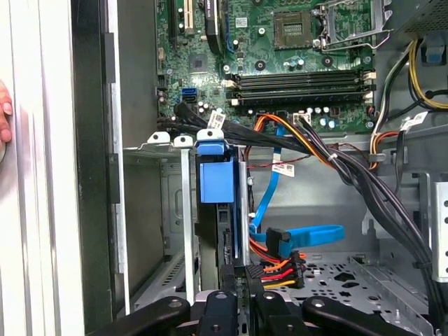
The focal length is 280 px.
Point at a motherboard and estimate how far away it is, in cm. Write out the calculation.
Pixel: (243, 59)
Edges: (157, 66), (373, 66)
Span in the image = 373 - 157 = 216 px
Real span ≈ 24.3 cm
Depth = focal length × real span / span in the image = 280 × 24.3 / 216 = 31.5 cm
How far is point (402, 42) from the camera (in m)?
0.29
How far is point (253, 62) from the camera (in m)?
0.32
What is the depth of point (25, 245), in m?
0.36
